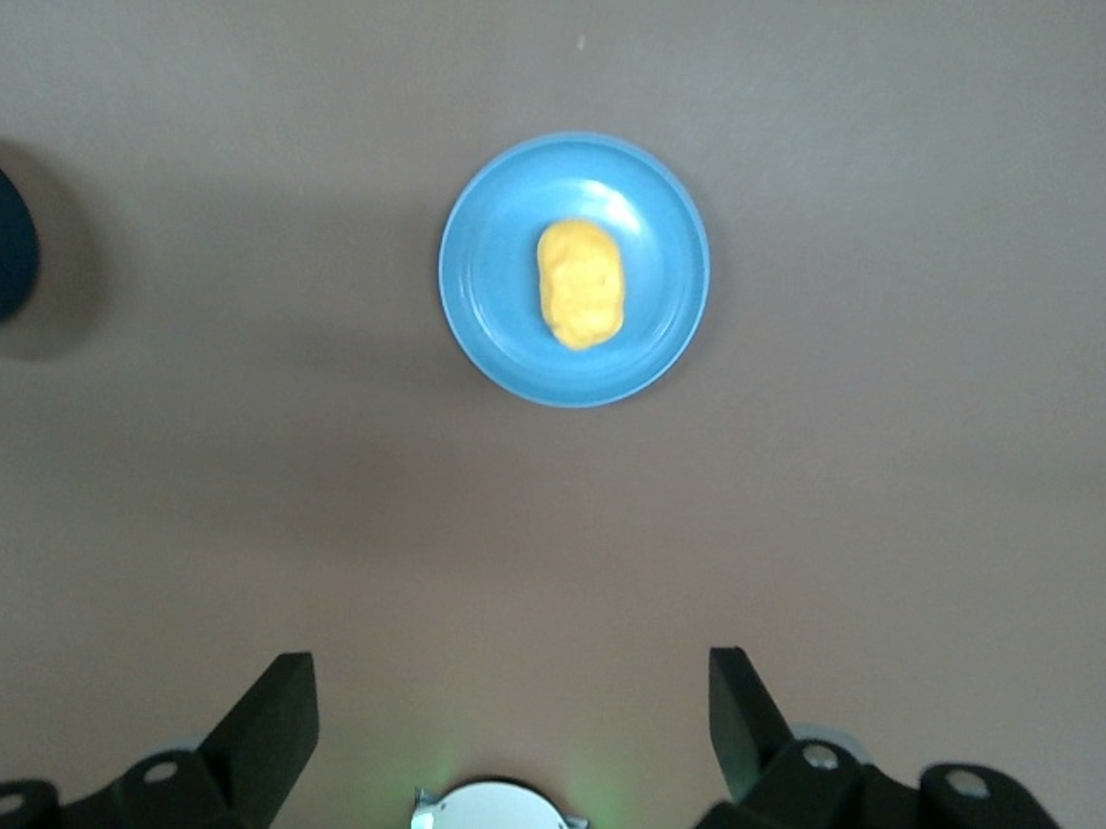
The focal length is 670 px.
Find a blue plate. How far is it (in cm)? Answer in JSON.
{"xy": [590, 177], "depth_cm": 47.8}
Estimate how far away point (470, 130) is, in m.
0.480
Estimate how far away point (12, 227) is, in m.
0.503
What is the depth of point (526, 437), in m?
0.557
